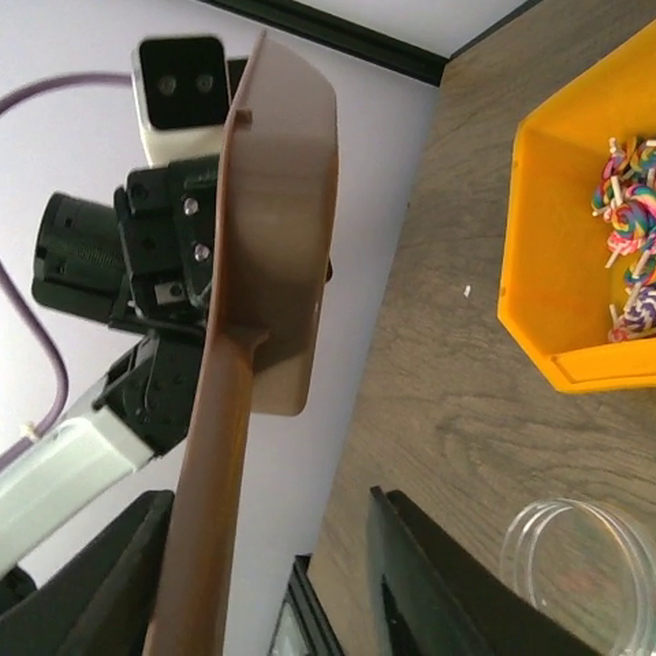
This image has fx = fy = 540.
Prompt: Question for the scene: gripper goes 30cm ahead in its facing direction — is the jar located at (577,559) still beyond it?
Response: No.

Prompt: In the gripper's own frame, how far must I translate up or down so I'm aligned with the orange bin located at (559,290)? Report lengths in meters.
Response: Down by 0.051m.

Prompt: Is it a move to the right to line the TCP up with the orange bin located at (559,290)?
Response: Yes.

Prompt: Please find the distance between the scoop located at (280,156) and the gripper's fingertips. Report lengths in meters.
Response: Roughly 0.071m.

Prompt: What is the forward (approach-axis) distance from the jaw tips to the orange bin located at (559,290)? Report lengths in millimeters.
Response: Roughly 251mm.

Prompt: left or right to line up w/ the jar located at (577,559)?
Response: Right.

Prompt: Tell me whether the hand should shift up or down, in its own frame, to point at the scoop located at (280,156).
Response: Up.

